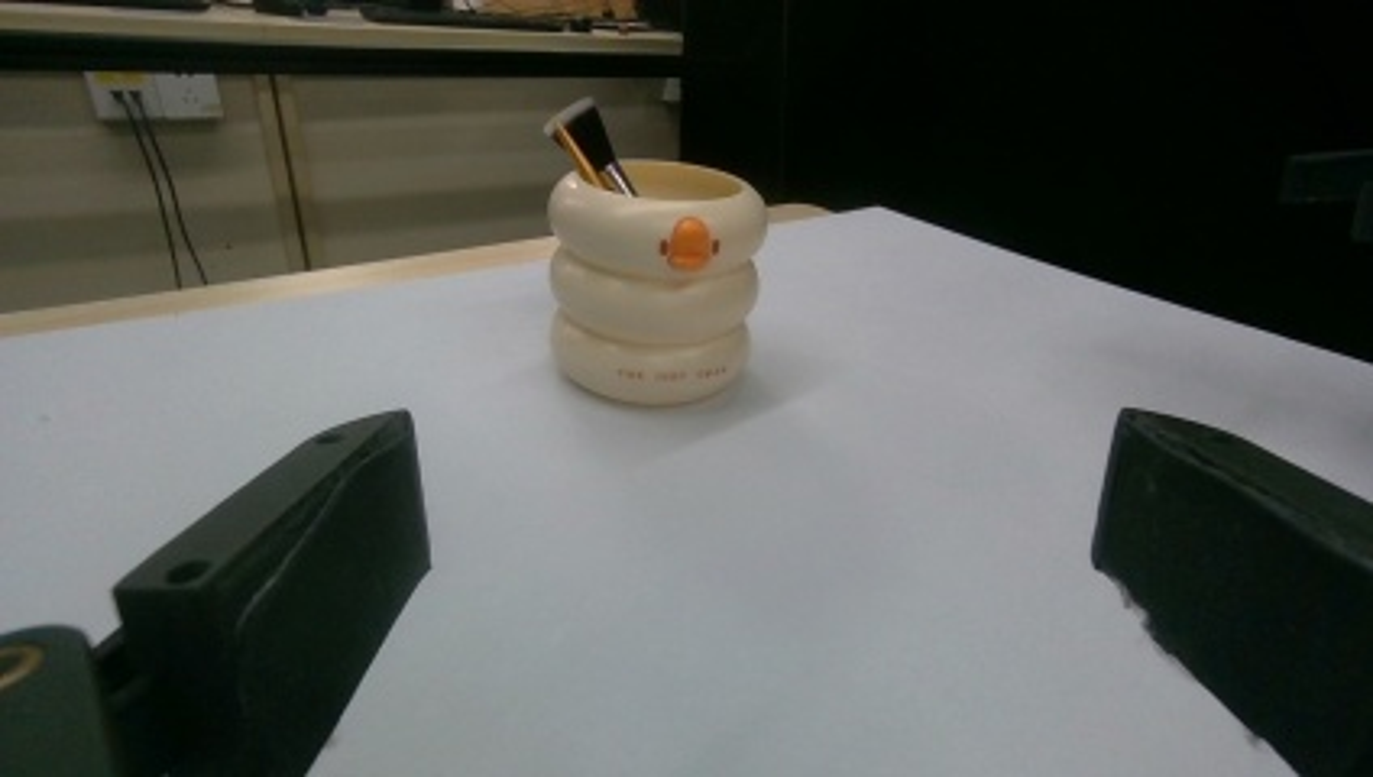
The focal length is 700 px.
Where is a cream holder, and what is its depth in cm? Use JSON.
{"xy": [649, 267], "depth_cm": 29.7}
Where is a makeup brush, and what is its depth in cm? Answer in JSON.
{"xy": [574, 127], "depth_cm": 31.9}
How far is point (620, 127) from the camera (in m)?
1.755
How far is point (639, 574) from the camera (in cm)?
24.0
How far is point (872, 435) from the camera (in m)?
0.331
